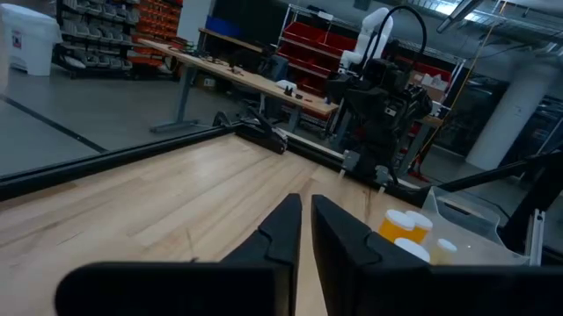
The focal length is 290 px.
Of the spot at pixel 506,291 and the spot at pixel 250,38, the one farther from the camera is the spot at pixel 250,38.
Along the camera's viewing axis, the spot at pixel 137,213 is 0.36 m out.
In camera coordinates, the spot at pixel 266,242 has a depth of 0.07 m.
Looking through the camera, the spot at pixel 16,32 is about 2.74 m away.
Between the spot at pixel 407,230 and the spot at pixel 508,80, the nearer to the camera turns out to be the spot at pixel 407,230.
